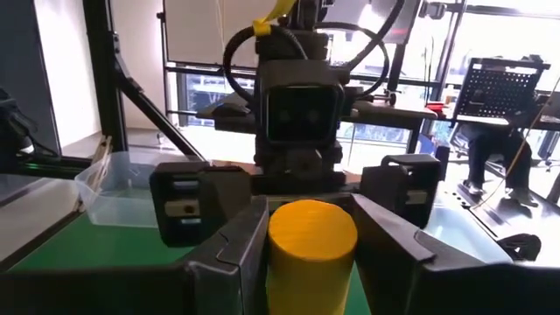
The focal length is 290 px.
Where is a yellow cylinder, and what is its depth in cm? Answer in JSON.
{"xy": [311, 254], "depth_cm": 8.4}
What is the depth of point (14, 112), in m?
0.580
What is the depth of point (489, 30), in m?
2.871
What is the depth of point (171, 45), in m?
2.875
